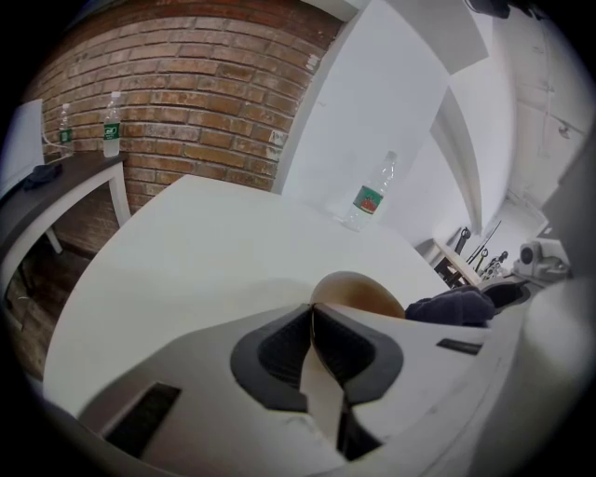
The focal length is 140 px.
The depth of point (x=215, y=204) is 221 mm.
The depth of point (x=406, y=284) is 263 mm.
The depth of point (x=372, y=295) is 146 mm.
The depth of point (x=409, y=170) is 409 mm.
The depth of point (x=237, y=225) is 204 mm.
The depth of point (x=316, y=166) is 342 mm.
